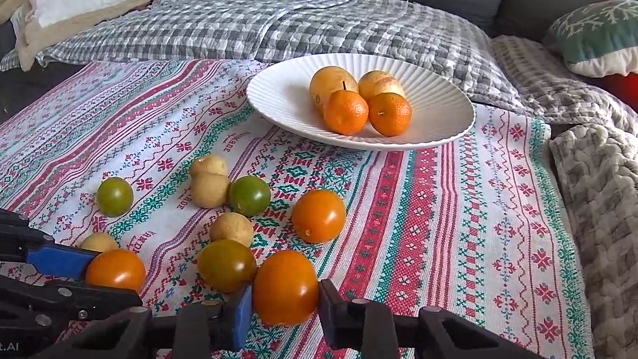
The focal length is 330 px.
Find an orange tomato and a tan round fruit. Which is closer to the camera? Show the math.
Orange tomato: pixel (286, 293), depth ~ 13.3 cm
Tan round fruit: pixel (232, 225), depth ~ 18.9 cm
Depths: 13.3 < 18.9
Closer: orange tomato
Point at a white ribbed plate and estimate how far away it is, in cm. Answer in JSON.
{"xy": [442, 114], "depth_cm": 26.8}
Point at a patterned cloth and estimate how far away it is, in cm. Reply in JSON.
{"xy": [459, 225], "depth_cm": 19.9}
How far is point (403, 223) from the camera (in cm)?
20.7
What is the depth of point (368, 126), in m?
0.286
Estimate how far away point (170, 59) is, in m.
0.479
